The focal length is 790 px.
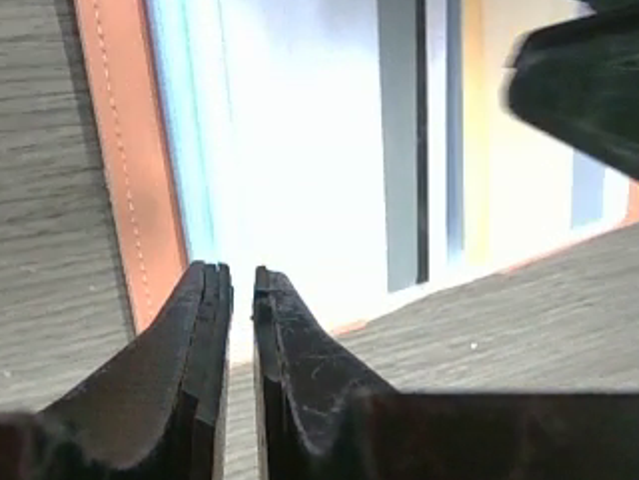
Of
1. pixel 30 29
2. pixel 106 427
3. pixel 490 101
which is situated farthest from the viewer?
pixel 490 101

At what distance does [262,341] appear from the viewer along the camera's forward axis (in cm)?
10.4

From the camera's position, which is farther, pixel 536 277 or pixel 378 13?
pixel 536 277

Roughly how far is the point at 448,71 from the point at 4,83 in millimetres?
98

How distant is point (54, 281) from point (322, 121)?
2.69 inches

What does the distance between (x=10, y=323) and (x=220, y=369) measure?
88mm

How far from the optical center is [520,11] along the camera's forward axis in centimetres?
18.7

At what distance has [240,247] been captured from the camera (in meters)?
0.177

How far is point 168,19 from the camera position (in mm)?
150

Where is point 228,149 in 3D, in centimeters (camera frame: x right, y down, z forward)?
(-2.0, -2.0, 16.6)

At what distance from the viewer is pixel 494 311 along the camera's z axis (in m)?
0.238

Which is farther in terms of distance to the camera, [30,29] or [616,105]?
[30,29]

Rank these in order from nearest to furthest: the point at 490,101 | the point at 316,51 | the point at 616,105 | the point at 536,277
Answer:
the point at 616,105, the point at 316,51, the point at 490,101, the point at 536,277

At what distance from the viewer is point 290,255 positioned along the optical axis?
0.183 m

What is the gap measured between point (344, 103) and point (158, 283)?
58 mm

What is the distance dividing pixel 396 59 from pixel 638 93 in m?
0.073

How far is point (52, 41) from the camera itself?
0.488 ft

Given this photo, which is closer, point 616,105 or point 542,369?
point 616,105

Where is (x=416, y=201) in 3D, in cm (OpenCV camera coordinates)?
(2.3, -1.0, 19.3)

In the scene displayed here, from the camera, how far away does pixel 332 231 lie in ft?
0.609

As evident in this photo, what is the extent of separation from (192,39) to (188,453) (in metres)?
0.103

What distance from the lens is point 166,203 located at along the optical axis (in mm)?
168

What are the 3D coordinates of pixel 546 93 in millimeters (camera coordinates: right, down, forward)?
(33, -22, 116)
